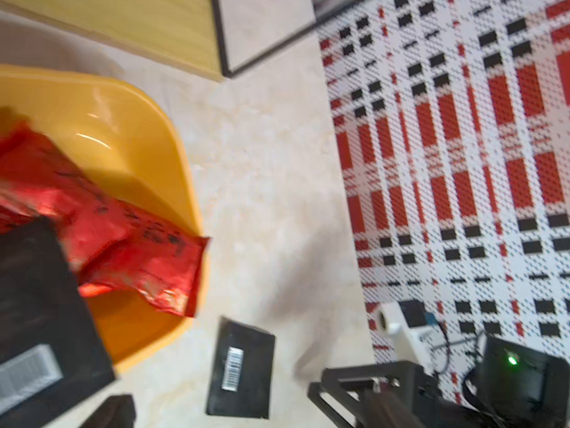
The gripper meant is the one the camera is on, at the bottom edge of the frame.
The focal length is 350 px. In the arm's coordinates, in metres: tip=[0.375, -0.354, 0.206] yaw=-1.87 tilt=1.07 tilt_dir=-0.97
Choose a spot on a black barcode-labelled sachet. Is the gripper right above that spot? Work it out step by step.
Black barcode-labelled sachet: pixel (28, 371)
Spot straight below the gripper: (55, 372)
Gap right in the picture ≈ -0.011 m
Gap up in the picture ≈ 0.001 m
Picture right, in the arm's axes = (cos(yaw), sin(yaw)) = (cos(-1.87), sin(-1.87)) = (-0.295, -0.956)
Picture up, in the arm's axes = (-sin(yaw), cos(yaw)) = (0.956, -0.295)
Move = gap right × picture right + gap up × picture up = -0.011 × (-0.295, -0.956) + 0.001 × (0.956, -0.295) = (0.004, 0.010) m
Target = tip + move = (0.375, -0.354) + (0.004, 0.010) = (0.379, -0.344) m
Distance to move = √(0.004² + 0.010²) = 0.011 m
Lined up (within 0.02 m)? 0.011 < 0.02, so yes
